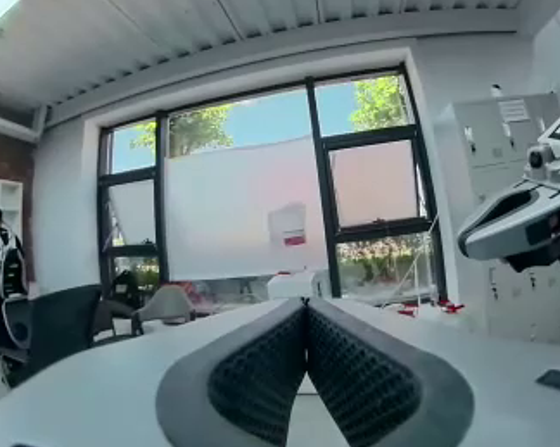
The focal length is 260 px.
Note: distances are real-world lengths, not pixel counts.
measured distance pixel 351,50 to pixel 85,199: 3574 mm
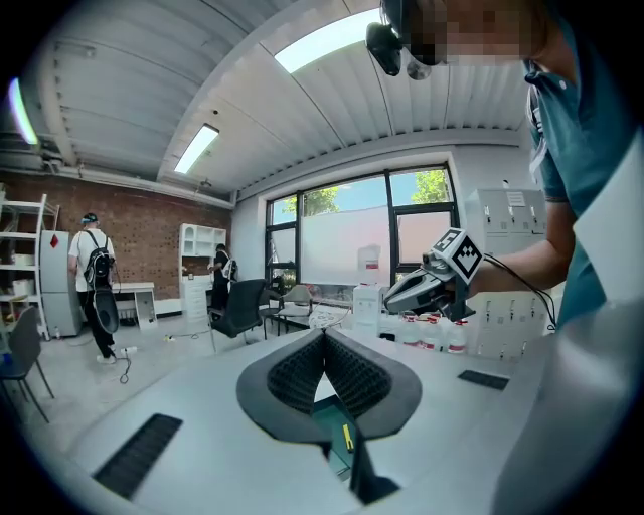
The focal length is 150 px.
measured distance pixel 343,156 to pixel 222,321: 3005 mm
